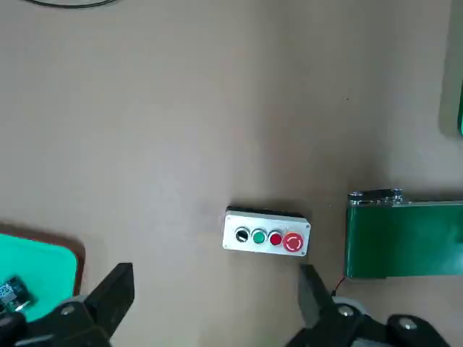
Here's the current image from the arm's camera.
In the direction the fingers point, how far is the red button near (293, 241) ahead of the jaws? (Unit: cm) -> 37.5 cm
In the direction the fingers point, how far is the control box near (251, 230) ahead of the jaws? (Unit: cm) -> 38.9 cm
Right or left: which way to slide the gripper toward the red button near (293, 241)? -> Right
